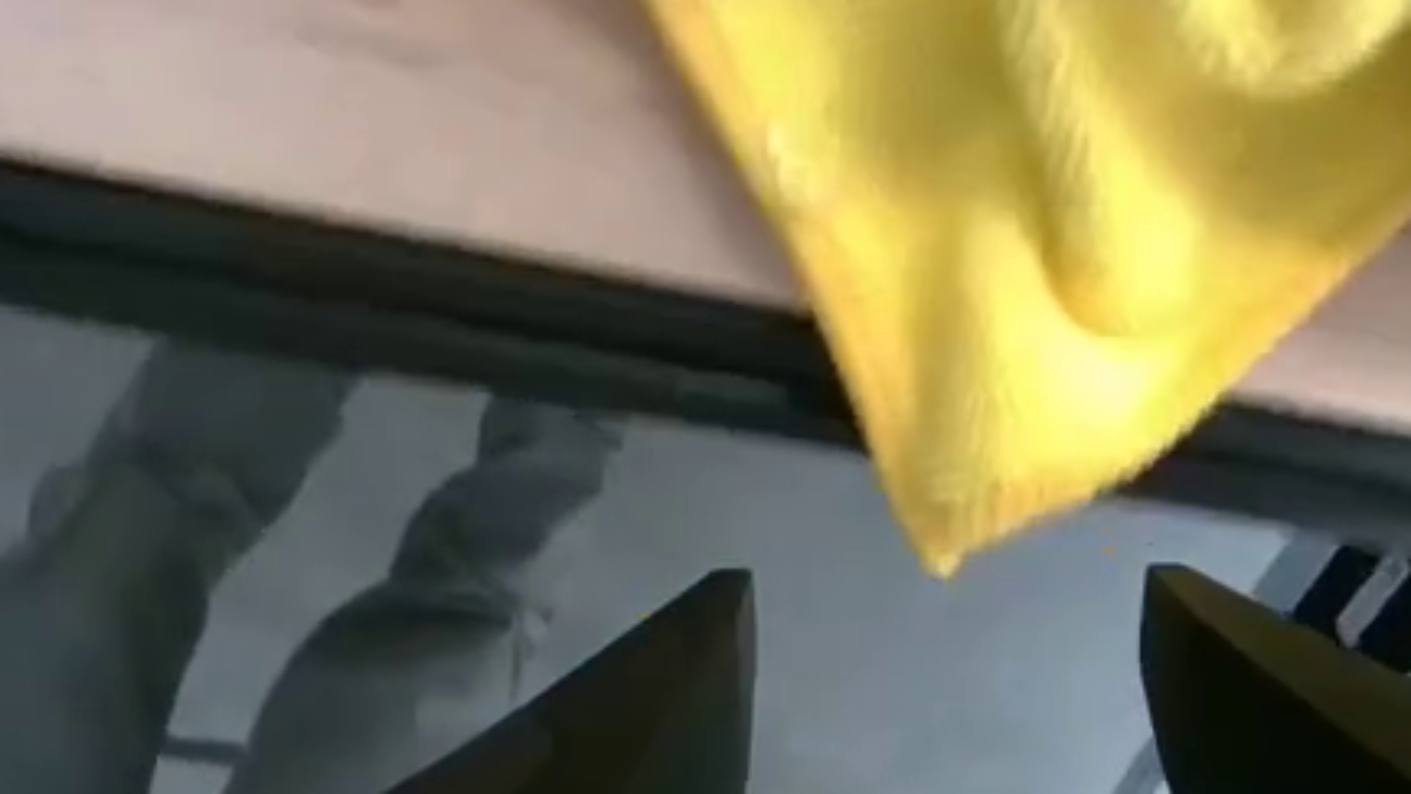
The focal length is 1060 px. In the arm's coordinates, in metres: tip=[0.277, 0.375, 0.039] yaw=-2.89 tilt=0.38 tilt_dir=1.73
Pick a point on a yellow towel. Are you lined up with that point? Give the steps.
Yellow towel: pixel (1105, 70)
Where the gripper would land: (956, 445)
Error right in the image ≈ 0.014 m
Error up in the image ≈ 0.041 m
Image right, in the arm's axes = (cos(yaw), sin(yaw)) = (cos(-2.89), sin(-2.89)) = (-0.969, -0.249)
Image up, in the arm's axes = (-sin(yaw), cos(yaw)) = (0.249, -0.969)
Move = error right · image right + error up · image up = 0.014 · (-0.969, -0.249) + 0.041 · (0.249, -0.969) = (-0.003, -0.043) m
Goal = tip + move = (0.277, 0.375) + (-0.003, -0.043) = (0.274, 0.332) m
Distance to move = √((-0.003)² + (-0.043)²) = 0.043 m
Lined up (within 0.02 m)? 0.043 ≥ 0.02, so no
